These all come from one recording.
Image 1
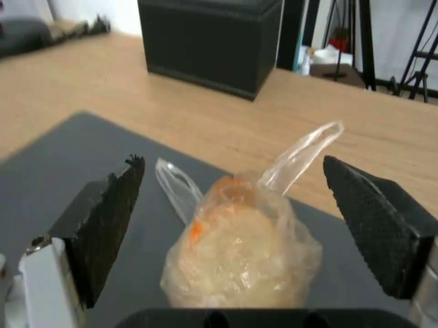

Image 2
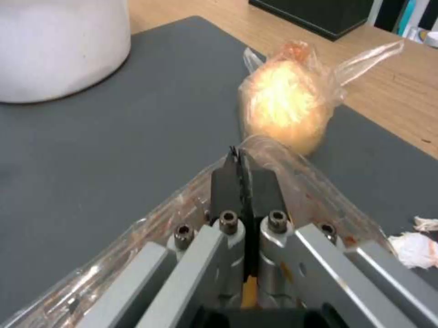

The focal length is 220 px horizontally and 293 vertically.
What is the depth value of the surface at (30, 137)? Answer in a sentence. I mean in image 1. I'd estimate 0.288 meters.
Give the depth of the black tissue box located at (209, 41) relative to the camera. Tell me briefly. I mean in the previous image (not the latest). 0.326 meters.
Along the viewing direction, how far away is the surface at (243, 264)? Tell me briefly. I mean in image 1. About 0.115 meters.
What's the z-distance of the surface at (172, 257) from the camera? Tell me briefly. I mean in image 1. Somewhere near 0.131 meters.
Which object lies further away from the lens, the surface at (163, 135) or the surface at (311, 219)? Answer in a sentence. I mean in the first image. The more distant is the surface at (163, 135).
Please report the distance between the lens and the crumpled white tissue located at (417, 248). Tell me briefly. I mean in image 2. Looks like 0.151 meters.
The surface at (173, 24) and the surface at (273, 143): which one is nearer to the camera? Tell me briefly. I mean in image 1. Going with the surface at (273, 143).
